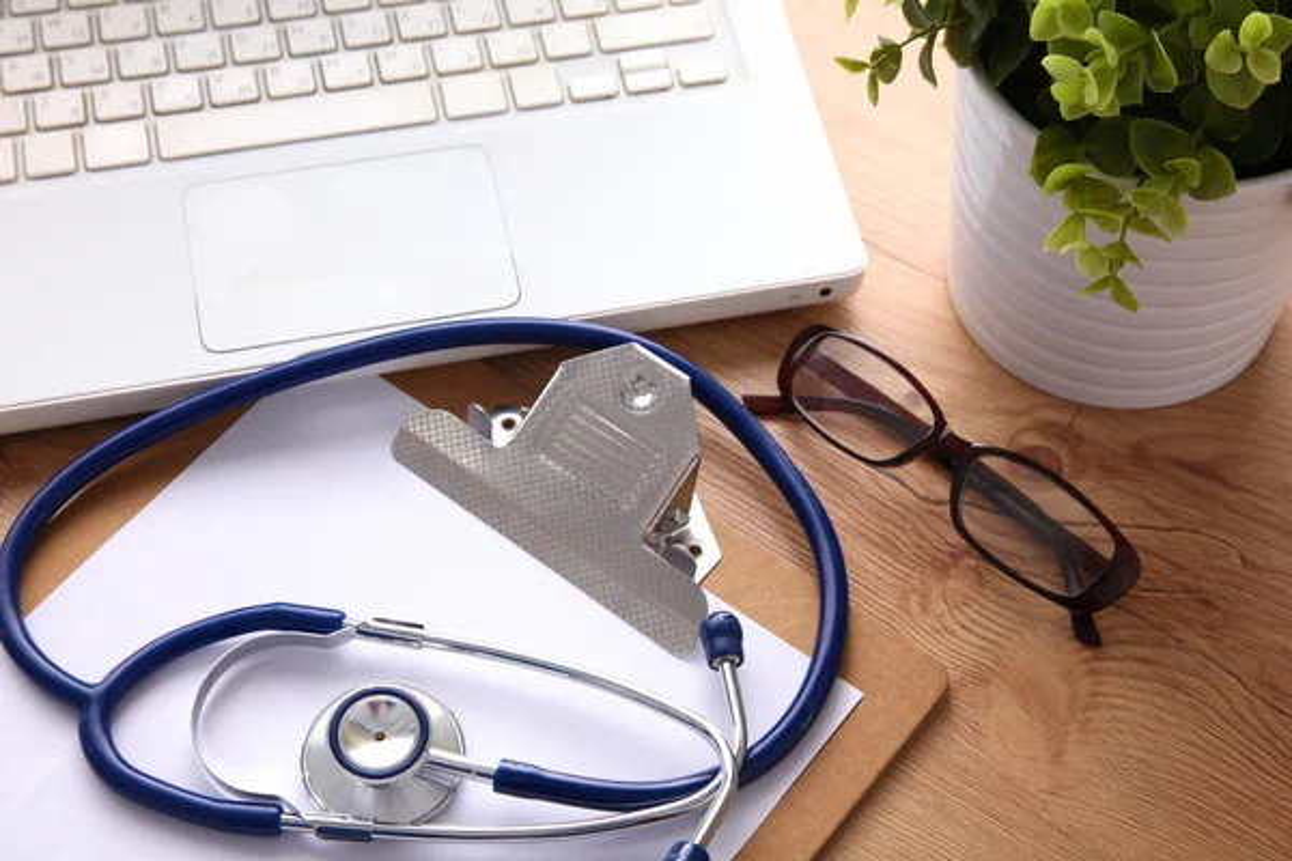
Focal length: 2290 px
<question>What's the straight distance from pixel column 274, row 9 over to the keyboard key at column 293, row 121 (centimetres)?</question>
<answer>4.3 centimetres</answer>
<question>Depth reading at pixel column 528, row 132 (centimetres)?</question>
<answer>76.1 centimetres</answer>
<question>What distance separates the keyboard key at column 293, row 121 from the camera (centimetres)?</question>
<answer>75.7 centimetres</answer>
